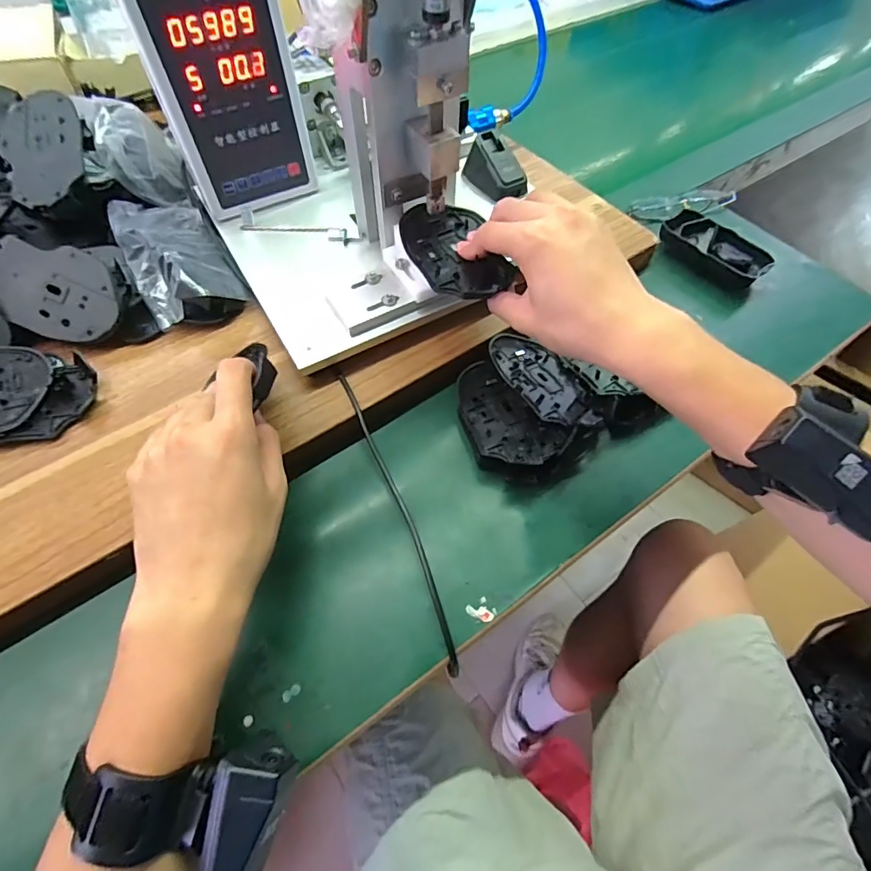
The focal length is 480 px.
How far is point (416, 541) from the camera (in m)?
0.343
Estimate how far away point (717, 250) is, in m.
0.484
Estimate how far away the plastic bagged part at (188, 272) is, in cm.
42.6
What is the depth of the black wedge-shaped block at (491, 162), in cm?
47.5
